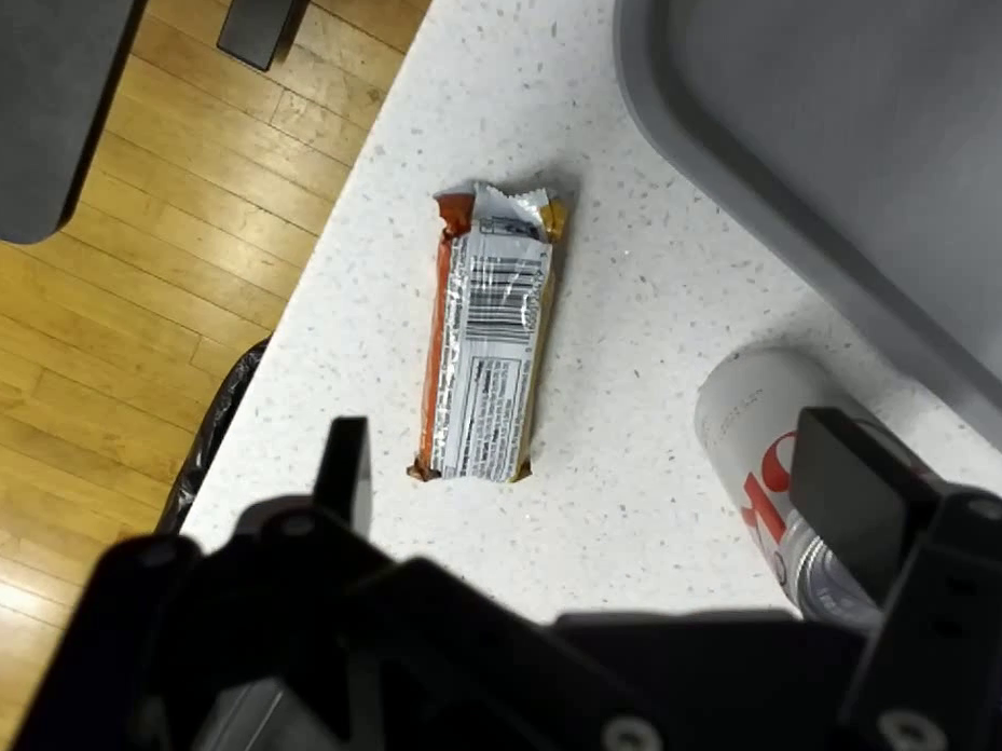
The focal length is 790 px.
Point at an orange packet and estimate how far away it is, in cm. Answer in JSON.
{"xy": [488, 342], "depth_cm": 28.4}
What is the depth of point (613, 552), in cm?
35.3
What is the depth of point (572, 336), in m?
0.310
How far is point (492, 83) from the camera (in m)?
0.273
